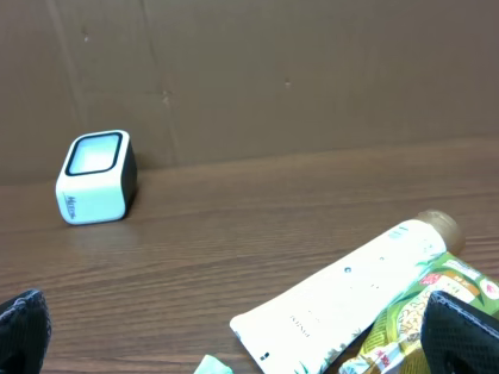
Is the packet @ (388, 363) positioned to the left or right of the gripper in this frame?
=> right
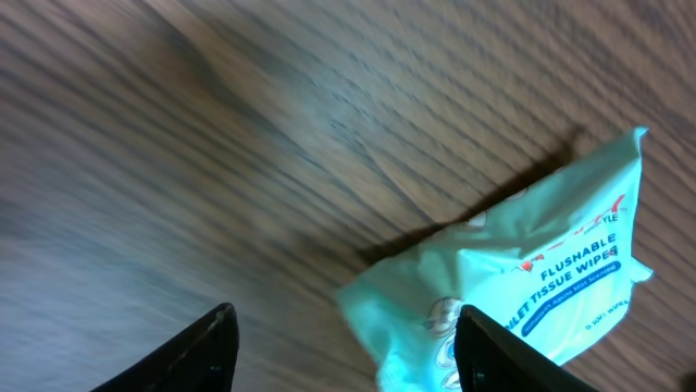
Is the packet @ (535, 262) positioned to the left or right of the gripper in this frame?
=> right
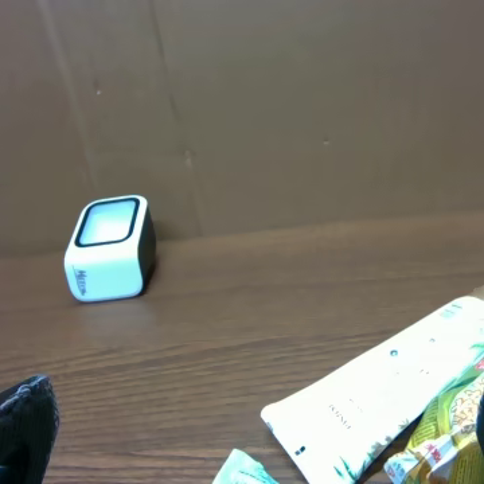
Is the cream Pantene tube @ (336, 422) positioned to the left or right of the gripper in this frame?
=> right
